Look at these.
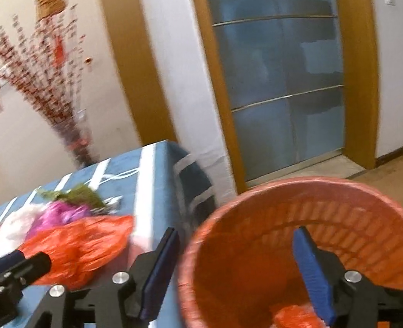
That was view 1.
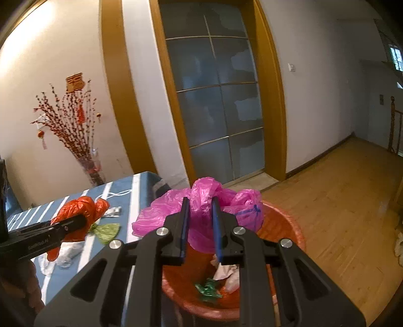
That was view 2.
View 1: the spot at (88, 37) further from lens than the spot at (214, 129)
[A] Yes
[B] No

B

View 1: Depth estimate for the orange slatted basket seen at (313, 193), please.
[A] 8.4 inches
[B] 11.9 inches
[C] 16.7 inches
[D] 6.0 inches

B

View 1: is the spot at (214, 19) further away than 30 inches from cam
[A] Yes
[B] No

A

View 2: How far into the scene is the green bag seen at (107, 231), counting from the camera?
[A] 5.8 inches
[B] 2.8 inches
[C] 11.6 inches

C

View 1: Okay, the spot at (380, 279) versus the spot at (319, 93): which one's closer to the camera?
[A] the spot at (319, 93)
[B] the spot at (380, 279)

B

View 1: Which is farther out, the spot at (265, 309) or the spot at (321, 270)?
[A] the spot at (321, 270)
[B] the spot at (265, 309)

B

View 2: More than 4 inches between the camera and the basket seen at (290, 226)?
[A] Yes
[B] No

A

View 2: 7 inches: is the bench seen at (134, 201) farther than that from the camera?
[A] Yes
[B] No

A

